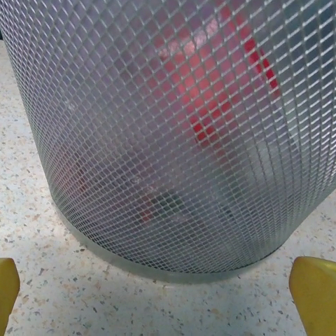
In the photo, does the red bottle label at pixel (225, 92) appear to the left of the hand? no
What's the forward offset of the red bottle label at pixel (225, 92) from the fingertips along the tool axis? 14 millimetres
